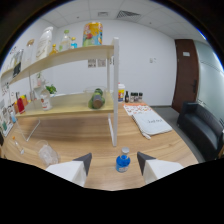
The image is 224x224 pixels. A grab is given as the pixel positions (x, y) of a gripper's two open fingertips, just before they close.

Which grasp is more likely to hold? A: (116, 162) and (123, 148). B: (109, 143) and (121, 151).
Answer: A

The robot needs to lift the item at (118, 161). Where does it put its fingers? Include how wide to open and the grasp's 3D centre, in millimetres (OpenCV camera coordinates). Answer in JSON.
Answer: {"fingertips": [[111, 155], [135, 162]], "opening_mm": 65, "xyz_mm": [28, 117, 196]}

